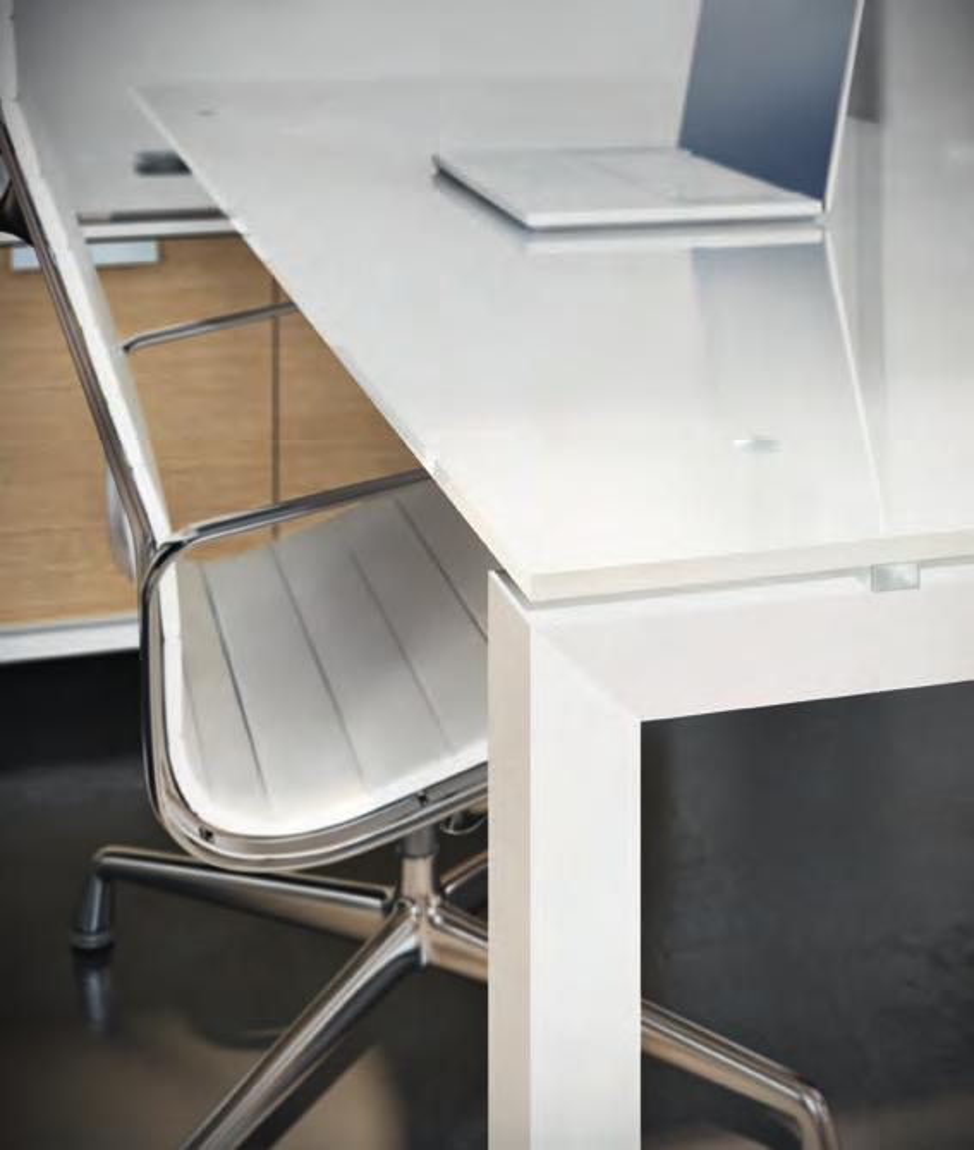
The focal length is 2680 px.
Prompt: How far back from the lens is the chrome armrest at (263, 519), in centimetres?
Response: 232.8

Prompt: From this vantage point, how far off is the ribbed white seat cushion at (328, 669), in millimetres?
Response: 2599

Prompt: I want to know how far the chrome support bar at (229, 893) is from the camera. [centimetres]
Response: 297.9

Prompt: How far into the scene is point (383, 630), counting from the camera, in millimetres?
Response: 2654

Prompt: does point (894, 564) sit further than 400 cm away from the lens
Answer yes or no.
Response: no

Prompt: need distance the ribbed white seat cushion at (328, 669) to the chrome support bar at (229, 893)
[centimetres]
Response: 48.0

